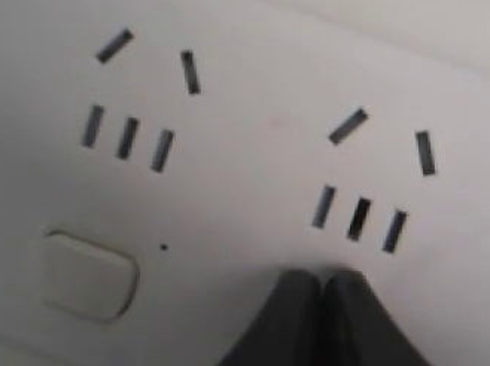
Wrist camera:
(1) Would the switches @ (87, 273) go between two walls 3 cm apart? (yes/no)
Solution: yes
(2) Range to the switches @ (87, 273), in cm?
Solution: 13.1
